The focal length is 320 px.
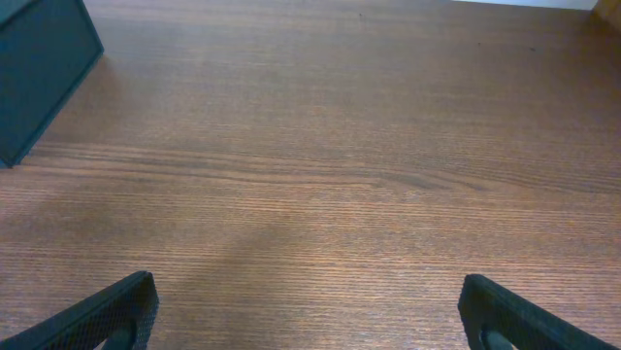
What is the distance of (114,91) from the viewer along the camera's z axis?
328 mm

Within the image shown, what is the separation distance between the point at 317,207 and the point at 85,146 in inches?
8.38

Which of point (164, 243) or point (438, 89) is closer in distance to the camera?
point (164, 243)

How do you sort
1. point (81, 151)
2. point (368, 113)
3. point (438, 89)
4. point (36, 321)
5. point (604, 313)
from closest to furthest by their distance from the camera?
point (36, 321) → point (604, 313) → point (81, 151) → point (368, 113) → point (438, 89)

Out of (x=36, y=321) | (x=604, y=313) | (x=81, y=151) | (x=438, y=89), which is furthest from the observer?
(x=438, y=89)

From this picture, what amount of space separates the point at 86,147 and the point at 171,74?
12.5 centimetres

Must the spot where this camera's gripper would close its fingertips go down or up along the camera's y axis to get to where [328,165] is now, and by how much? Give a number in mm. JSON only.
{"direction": "up", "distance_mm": 42}

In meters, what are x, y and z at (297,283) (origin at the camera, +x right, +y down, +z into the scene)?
(-0.007, 0.075, 0.215)

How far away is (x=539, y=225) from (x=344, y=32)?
0.340m

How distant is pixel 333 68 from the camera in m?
0.388

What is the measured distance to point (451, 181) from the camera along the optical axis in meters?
0.286

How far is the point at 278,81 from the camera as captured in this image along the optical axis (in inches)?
14.27

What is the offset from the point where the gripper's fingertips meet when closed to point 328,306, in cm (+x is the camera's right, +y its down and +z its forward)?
(1.4, 5.3, 11.2)

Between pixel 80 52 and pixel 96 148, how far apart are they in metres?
0.123

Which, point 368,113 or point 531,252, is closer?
point 531,252

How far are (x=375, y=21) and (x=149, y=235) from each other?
434 mm

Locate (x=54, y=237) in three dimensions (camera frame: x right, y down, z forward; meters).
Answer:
(-0.180, 0.045, 0.222)

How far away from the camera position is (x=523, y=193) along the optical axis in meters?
0.282

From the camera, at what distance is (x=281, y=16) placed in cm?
46.8

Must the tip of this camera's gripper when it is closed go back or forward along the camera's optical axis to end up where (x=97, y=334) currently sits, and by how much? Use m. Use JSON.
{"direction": "back", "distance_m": 0.025}

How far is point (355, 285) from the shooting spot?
217mm

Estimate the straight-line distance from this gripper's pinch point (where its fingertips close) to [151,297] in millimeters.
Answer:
46

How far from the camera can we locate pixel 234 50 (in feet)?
1.305

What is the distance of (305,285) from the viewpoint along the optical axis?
0.215 metres

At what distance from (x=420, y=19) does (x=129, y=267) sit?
20.35 inches

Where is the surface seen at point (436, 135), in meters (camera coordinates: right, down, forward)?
(0.132, -0.039, 0.323)

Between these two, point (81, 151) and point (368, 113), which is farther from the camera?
point (368, 113)
